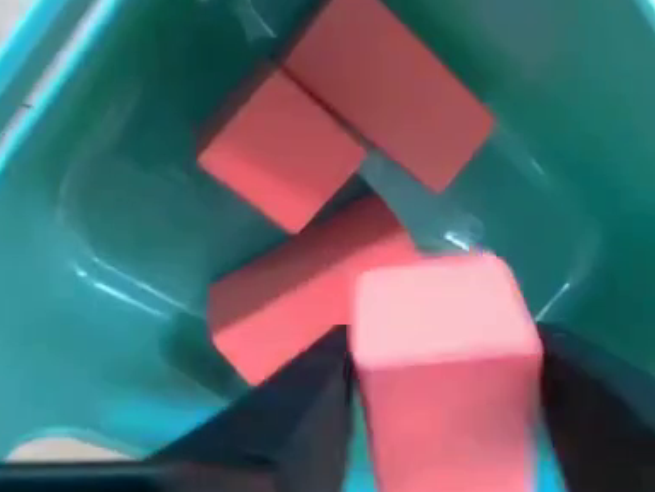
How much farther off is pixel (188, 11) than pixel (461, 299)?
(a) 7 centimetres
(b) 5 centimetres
(b)
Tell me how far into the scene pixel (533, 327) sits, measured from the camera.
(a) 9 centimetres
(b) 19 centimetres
(a)
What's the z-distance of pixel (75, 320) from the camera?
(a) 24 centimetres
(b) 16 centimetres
(b)
